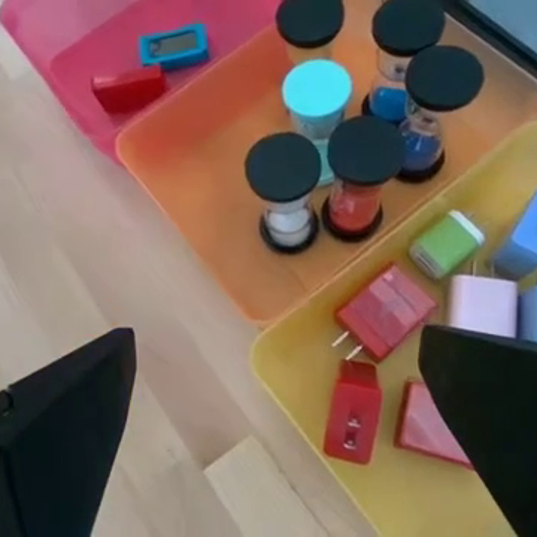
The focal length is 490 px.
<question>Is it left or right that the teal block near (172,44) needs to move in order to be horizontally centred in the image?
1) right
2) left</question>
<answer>1</answer>
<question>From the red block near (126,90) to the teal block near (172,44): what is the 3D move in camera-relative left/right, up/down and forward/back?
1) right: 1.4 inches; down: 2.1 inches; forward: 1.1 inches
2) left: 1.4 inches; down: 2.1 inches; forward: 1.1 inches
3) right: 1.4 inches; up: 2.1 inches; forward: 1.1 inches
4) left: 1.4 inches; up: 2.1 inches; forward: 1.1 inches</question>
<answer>3</answer>
